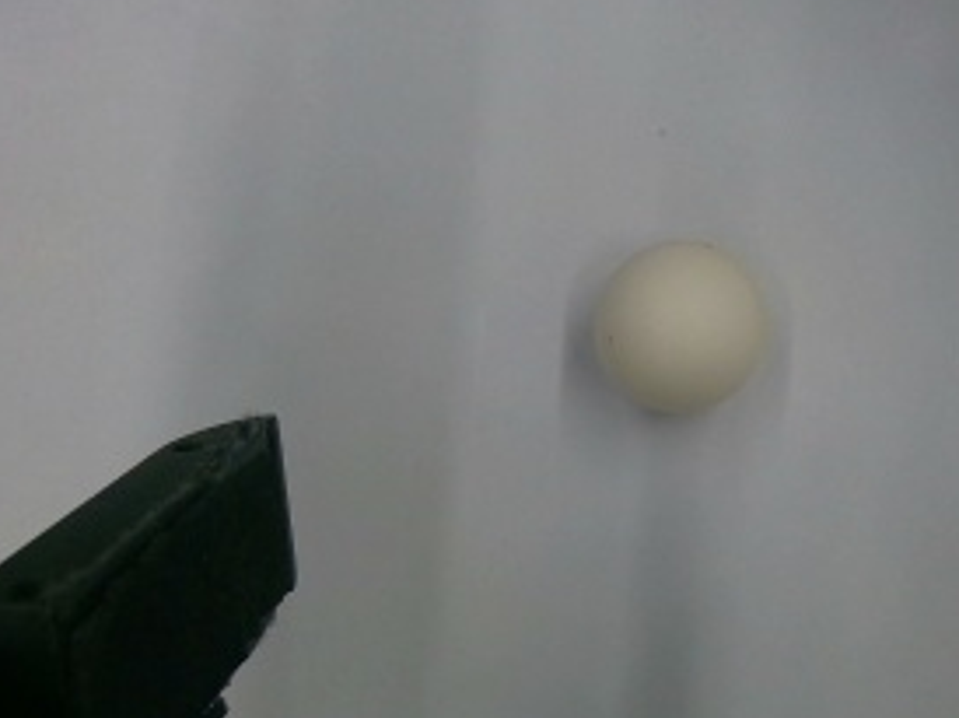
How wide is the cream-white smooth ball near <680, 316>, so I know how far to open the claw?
It's about 3.8 centimetres across.
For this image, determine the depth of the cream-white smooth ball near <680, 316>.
It's roughly 16.4 centimetres from the lens.
